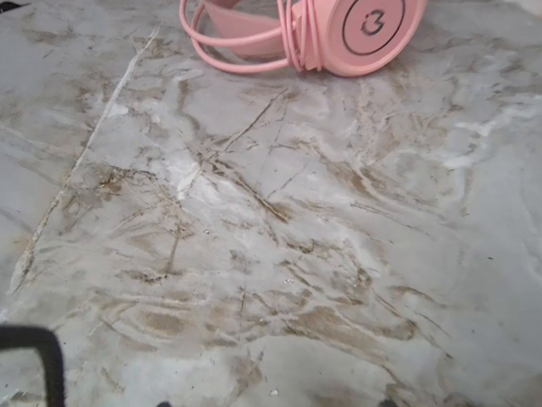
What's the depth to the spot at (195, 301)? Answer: around 0.195 meters
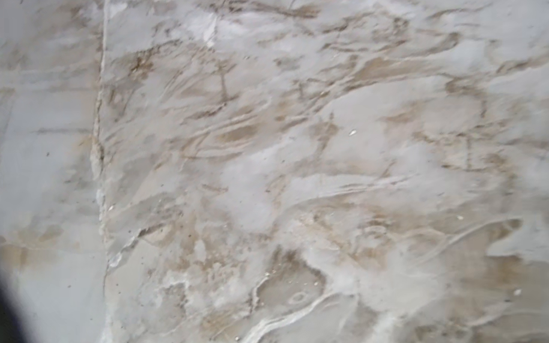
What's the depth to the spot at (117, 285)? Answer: around 0.236 meters
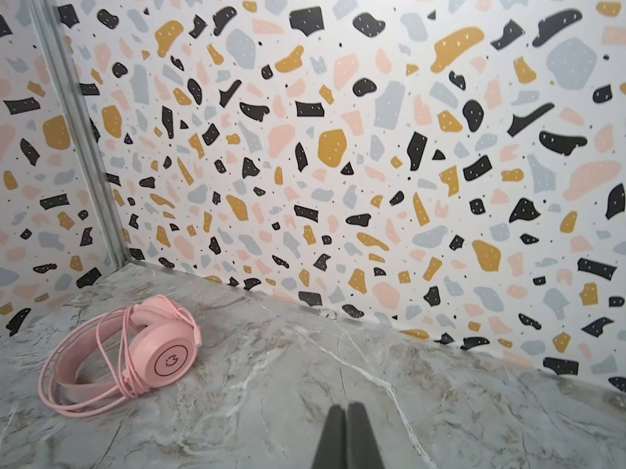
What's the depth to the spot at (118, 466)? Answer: around 0.472 meters
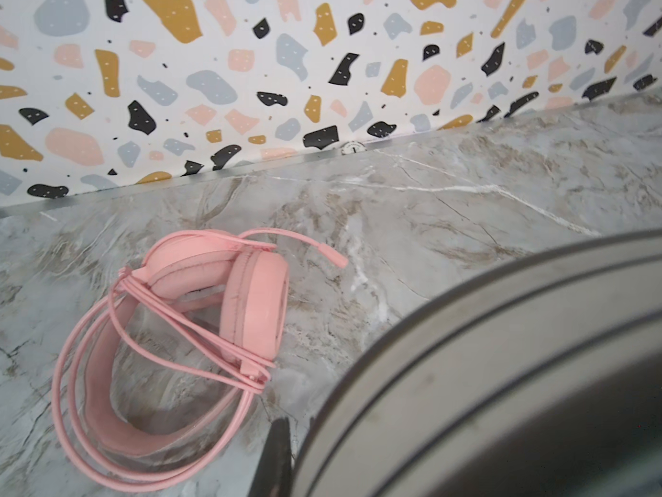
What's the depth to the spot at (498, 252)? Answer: around 0.418 meters
